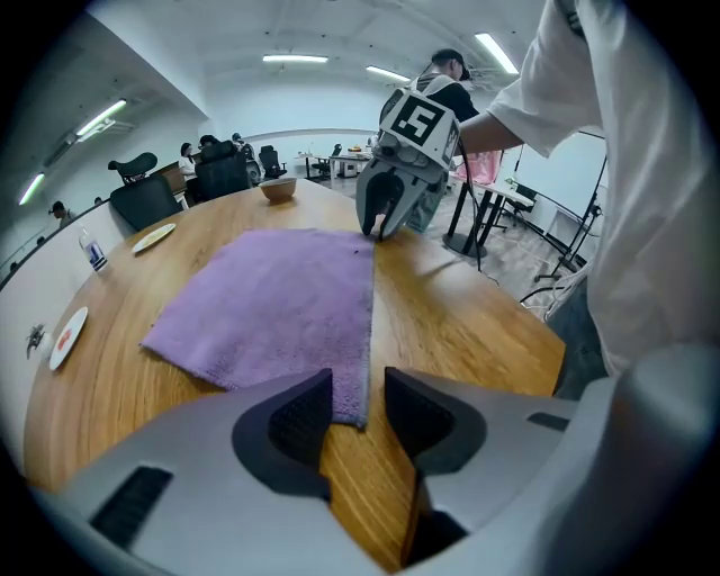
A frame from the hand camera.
Please verify whether the lens is less than 6 centimetres from the surface at (503, 332). Return a boolean.
Answer:
false
In this picture, how far from the camera is the surface at (452, 375)? [centimetres] No need to be exact.
Answer:
11 centimetres
How far does the camera sit from the surface at (323, 234)? [centimetres] No need to be exact.
Answer:
26 centimetres
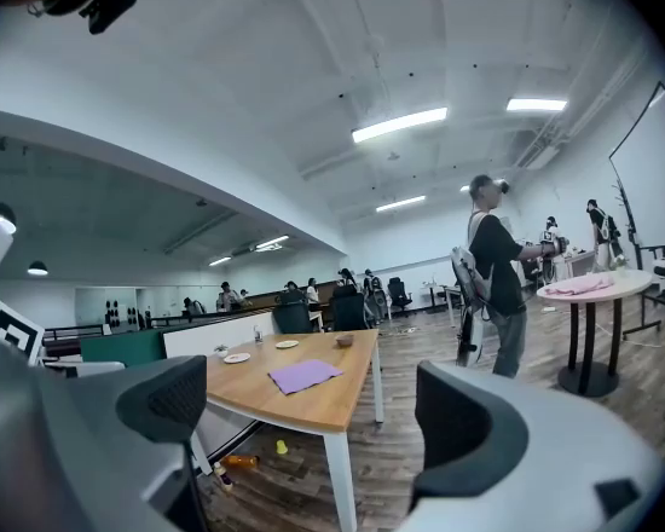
Please verify whether the lens is less than 480 centimetres from the surface at (298, 220). Return a boolean.
Answer:
true
In this picture, how far from the camera is the surface at (237, 190)? [centimetres] No need to be exact.
Answer:
164 centimetres
How far does the camera sit from the surface at (466, 160)? [centimetres] No need to be exact.
Answer:
355 centimetres
